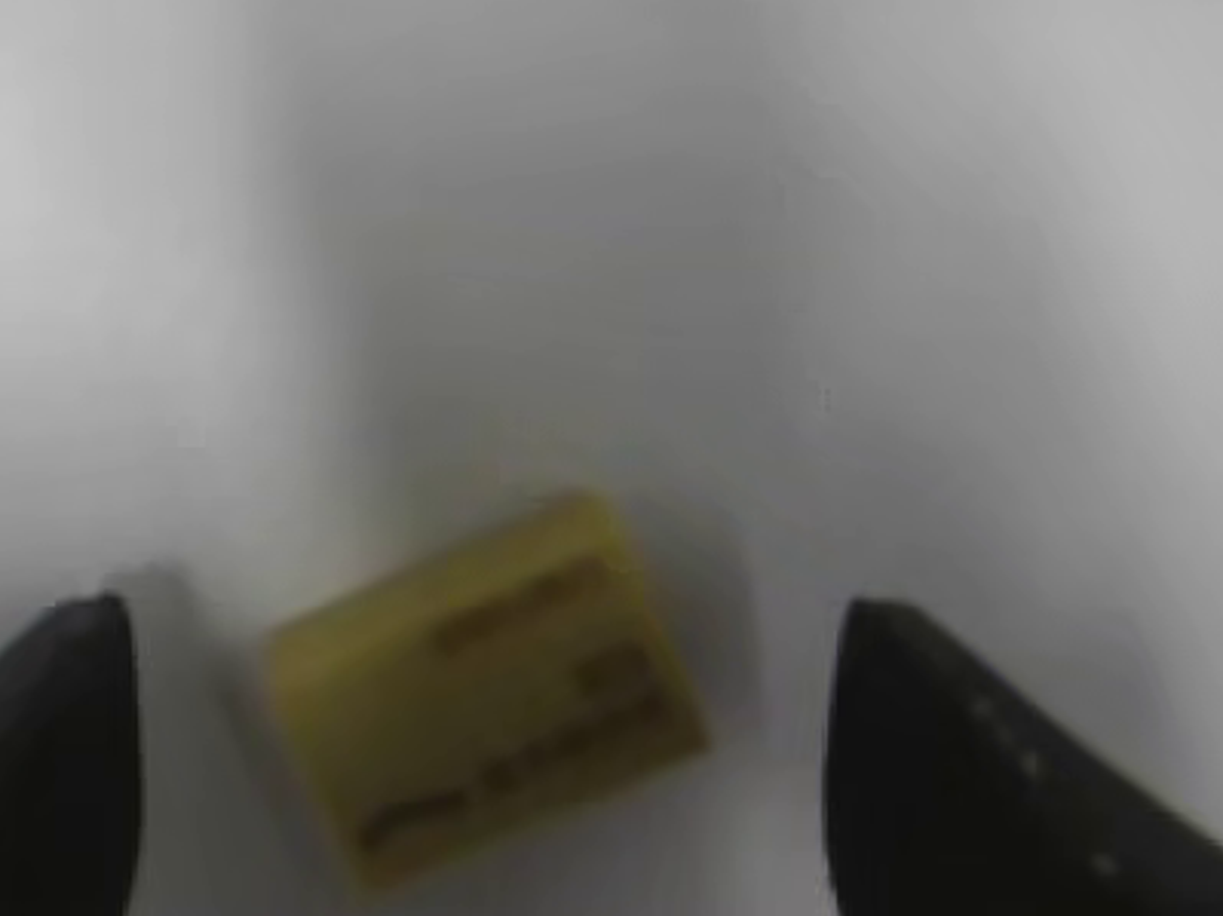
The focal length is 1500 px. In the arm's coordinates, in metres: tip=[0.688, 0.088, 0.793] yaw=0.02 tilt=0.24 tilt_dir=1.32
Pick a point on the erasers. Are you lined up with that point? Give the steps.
Erasers: pixel (488, 687)
Going straight down, the gripper lands at: (473, 692)
Error right in the picture ≈ 0.001 m
Error up in the picture ≈ 0.000 m
Picture right, in the arm's axes = (cos(yaw), sin(yaw)) = (cos(0.02), sin(0.02)) = (1.000, 0.020)
Picture up, in the arm's axes = (-sin(yaw), cos(yaw)) = (-0.020, 1.000)
Move = error right × picture right + error up × picture up = 0.001 × (1.000, 0.020) + 0.000 × (-0.020, 1.000) = (0.001, 0.000) m
Goal = tip + move = (0.688, 0.088) + (0.001, 0.000) = (0.689, 0.088) m
Distance to move = √(0.001² + 0.000²) = 0.001 m
Lined up (within 0.02 m)? 0.001 < 0.02, so yes
